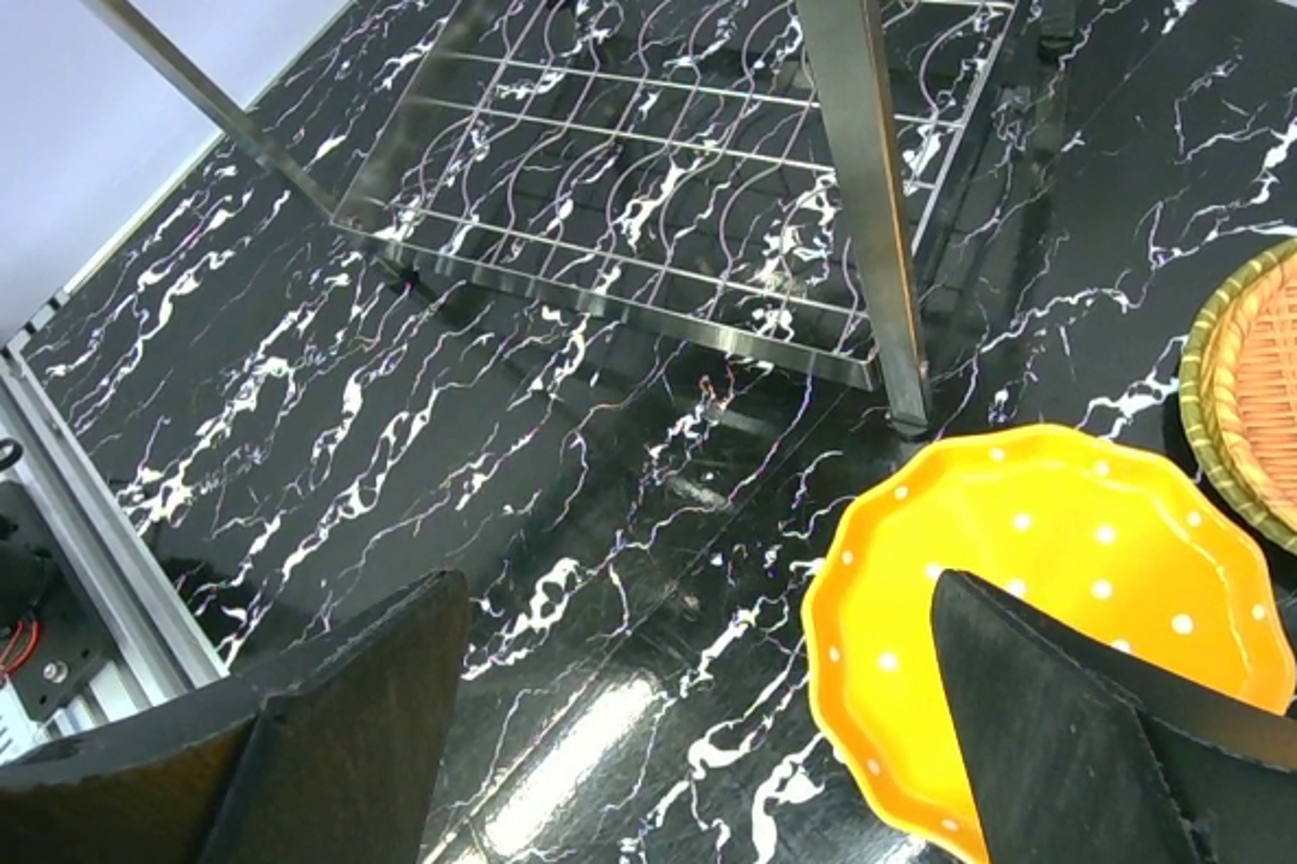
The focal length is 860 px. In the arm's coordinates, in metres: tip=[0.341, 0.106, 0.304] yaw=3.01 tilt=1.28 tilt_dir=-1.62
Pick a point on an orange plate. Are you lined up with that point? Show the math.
Orange plate: pixel (1090, 526)
Going straight down, the gripper lands at: (866, 741)
Gap right in the image ≈ 0.108 m
Gap up in the image ≈ 0.088 m
Image right, in the arm's axes = (cos(yaw), sin(yaw)) = (cos(3.01), sin(3.01)) = (-0.991, 0.131)
Image up, in the arm's axes = (-sin(yaw), cos(yaw)) = (-0.131, -0.991)
Move = gap right * image right + gap up * image up = 0.108 * (-0.991, 0.131) + 0.088 * (-0.131, -0.991) = (-0.119, -0.073) m
Target = tip + move = (0.341, 0.106) + (-0.119, -0.073) = (0.222, 0.033) m
Length of the move = sqrt((-0.119)^2 + (-0.073)^2) = 0.140 m
Lined up (within 0.02 m)? 0.140 >= 0.02, so no
